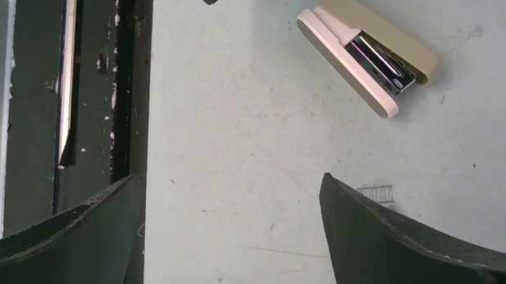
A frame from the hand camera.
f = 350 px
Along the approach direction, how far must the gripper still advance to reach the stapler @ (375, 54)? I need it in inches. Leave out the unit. 5.1
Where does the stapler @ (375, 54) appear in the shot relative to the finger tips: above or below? above
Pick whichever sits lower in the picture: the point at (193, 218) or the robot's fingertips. the point at (193, 218)
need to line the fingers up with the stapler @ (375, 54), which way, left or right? right
